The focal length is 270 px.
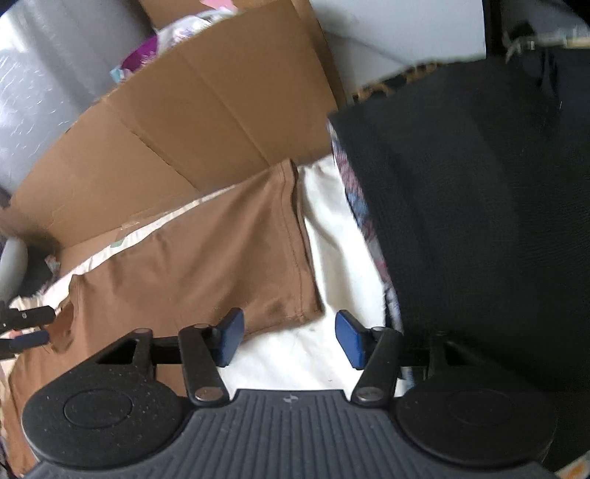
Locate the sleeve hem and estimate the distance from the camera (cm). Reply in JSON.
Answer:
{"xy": [299, 239], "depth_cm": 25.6}

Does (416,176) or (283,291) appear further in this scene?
(283,291)

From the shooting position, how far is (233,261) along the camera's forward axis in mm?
274

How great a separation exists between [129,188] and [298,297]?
339 mm

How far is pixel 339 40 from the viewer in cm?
22.5

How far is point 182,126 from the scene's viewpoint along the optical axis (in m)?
0.28

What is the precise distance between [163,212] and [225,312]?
0.817 ft

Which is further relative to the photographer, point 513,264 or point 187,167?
point 187,167

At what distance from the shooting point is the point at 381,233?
0.14 m

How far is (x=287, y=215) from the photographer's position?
27.5 cm

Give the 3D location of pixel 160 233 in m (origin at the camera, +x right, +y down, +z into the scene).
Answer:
(-0.186, -0.023, 0.347)

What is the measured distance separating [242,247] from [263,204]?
5.3cm

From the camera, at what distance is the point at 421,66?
0.23 metres

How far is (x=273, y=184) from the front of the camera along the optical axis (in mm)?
310

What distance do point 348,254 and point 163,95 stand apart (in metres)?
0.26

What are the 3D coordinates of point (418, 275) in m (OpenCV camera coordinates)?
(0.060, 0.012, 0.124)

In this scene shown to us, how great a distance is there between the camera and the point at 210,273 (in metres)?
0.28

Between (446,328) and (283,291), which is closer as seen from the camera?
(446,328)
